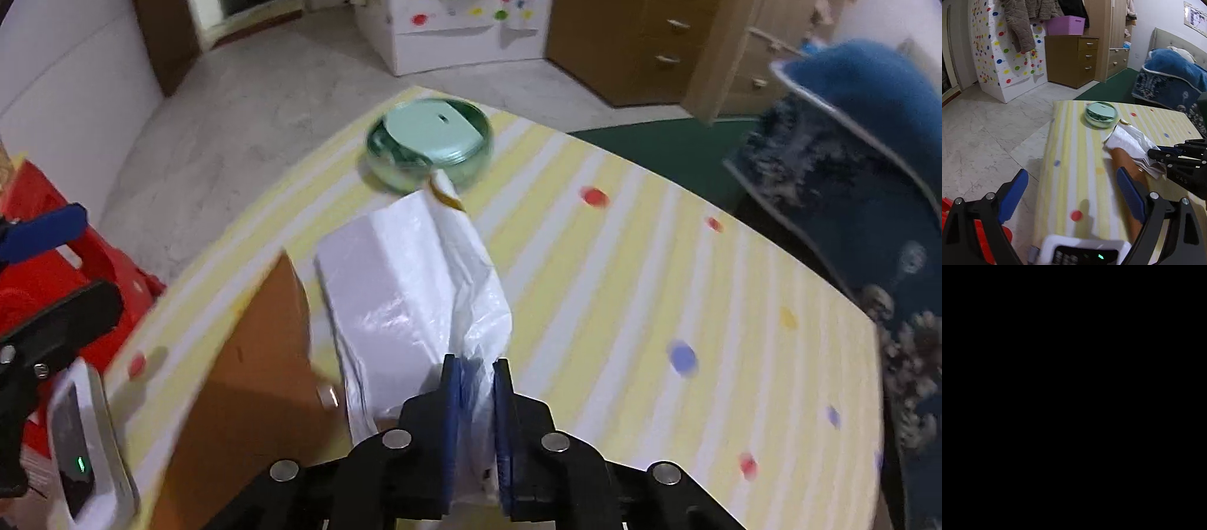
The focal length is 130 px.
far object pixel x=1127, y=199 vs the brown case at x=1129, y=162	The brown case at x=1129, y=162
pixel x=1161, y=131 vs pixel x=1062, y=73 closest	Pixel x=1161, y=131
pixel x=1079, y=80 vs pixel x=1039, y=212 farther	Pixel x=1079, y=80
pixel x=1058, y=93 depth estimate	1259 mm
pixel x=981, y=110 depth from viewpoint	1086 mm
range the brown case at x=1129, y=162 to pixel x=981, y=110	1455 mm
